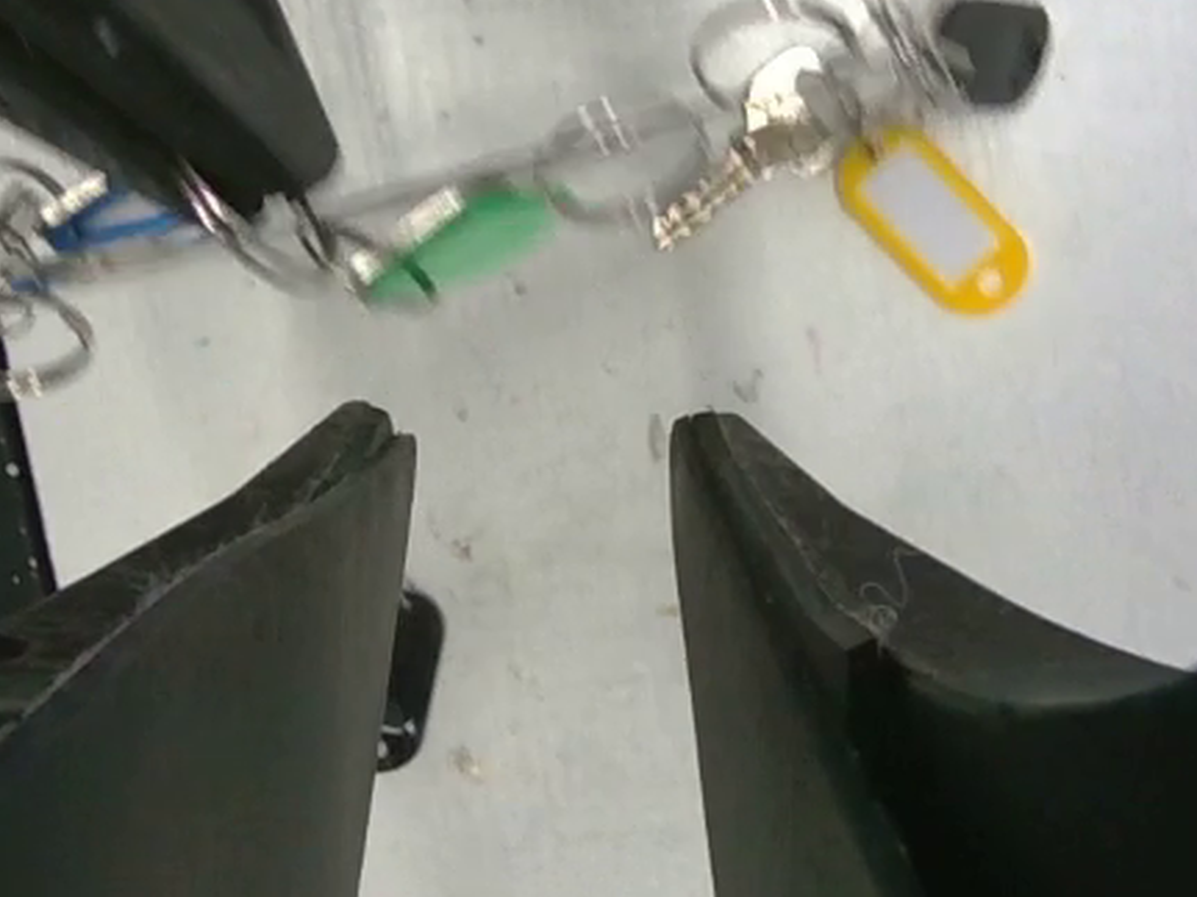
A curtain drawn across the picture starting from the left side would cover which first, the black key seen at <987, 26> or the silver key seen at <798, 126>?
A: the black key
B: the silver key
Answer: B
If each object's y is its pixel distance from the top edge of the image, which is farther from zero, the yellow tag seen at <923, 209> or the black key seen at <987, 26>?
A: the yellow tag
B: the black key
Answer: A
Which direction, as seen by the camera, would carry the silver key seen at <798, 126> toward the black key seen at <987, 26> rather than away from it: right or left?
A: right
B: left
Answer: A
